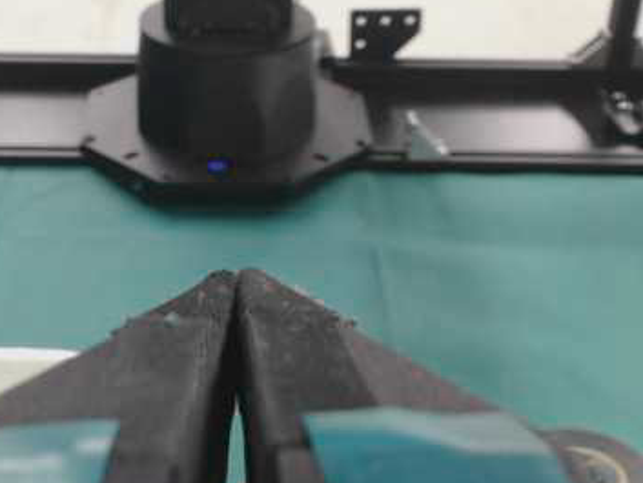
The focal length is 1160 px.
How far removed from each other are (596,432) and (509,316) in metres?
0.028

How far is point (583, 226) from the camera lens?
0.776 metres

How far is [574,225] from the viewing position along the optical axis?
0.777m

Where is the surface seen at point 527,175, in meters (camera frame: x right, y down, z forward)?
(0.144, -0.046, 0.833)

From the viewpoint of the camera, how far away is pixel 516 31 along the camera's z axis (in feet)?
10.028

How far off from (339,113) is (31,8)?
245.6cm

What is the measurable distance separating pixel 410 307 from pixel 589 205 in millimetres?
188

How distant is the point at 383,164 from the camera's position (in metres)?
0.822

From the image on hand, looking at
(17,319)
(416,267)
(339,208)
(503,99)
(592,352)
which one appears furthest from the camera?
(503,99)

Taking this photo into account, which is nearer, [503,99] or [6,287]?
[6,287]

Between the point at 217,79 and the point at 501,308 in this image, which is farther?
the point at 217,79

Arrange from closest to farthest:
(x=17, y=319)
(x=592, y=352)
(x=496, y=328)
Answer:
(x=592, y=352) → (x=496, y=328) → (x=17, y=319)

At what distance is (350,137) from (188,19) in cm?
14.1

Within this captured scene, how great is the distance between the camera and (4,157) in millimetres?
799

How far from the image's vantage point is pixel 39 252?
70.9cm

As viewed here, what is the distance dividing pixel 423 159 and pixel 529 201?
0.078 metres

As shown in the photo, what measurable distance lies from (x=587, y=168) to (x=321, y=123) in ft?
0.623

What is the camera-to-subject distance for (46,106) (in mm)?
895

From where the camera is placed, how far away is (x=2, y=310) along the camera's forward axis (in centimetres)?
65.2

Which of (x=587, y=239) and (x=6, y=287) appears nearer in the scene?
(x=6, y=287)

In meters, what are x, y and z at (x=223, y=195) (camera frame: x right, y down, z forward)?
(-0.065, -0.030, 0.769)

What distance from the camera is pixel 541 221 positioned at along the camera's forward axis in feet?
2.558

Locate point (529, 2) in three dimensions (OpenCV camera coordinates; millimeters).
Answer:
(566, -654, 3247)
